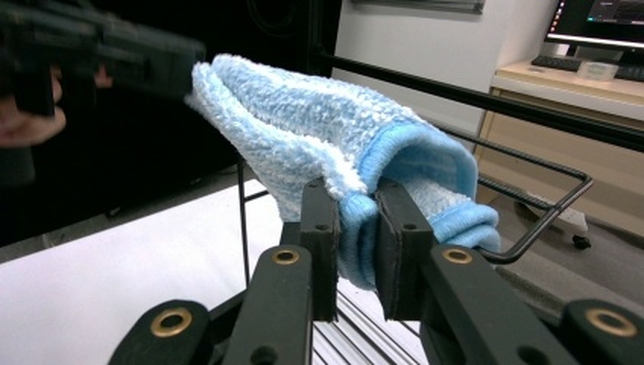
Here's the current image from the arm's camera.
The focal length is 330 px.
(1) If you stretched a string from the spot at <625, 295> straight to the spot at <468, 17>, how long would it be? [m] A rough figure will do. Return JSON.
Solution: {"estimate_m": 1.2}
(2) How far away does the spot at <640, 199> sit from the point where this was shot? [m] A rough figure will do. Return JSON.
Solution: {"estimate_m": 1.0}
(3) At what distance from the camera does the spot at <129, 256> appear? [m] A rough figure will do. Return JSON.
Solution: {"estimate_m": 0.5}
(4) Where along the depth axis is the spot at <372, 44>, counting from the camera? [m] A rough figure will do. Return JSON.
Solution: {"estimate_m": 1.5}
